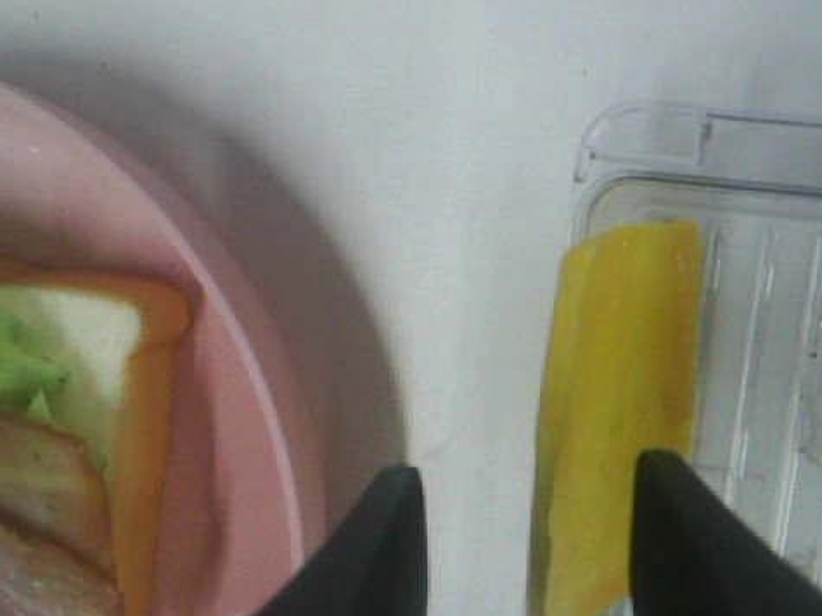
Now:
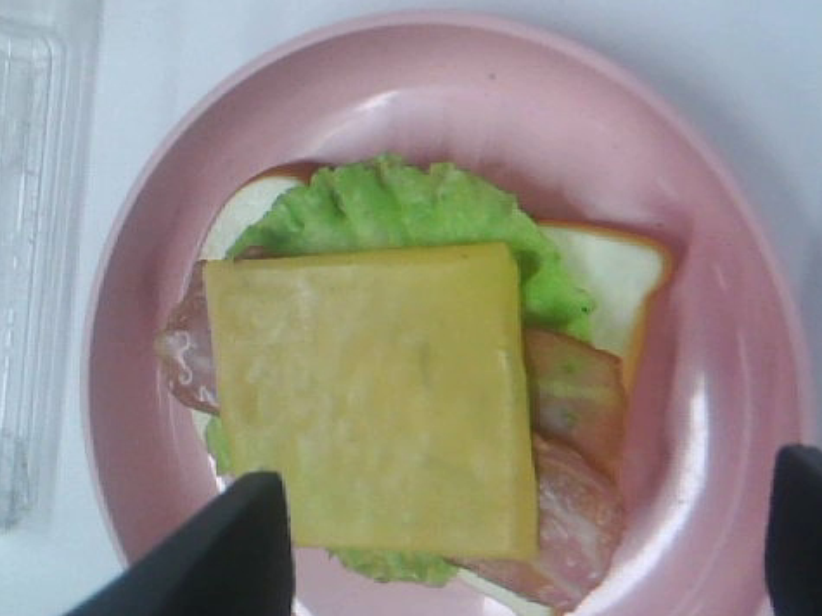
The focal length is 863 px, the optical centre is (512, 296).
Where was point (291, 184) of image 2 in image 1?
out of view
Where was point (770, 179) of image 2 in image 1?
[289, 204]
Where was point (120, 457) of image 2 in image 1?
out of view
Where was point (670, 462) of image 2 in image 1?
[225, 530]
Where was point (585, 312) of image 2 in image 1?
[62, 382]
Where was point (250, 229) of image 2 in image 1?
out of view
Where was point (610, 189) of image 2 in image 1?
[112, 229]
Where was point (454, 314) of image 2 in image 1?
out of view
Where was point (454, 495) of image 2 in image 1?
out of view
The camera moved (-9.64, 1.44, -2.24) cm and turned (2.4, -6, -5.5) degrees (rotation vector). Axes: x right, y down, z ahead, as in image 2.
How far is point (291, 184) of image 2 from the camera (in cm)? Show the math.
Same point in image 1: out of view, so can't triangulate
Depth by eye: about 24.0 cm
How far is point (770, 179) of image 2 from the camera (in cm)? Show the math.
Same point in image 1: (289, 204)
Lens distortion: small
With the camera's turn undone = (289, 204) rotated by (-2.4, 6, 5.5) degrees = (392, 226)
Disparity in x = 392 - 770 = -378 px
Pixels from centre = 392 - 512 = -120 px
Depth = (focal length * move right - pixels from centre * move ahead) / disparity = (863 * (-9.64) - (-120) * (-2.24)) / (-378) = (-8319.32 - 268.8) / (-378) = -8588.12 / (-378) = 22.7 cm
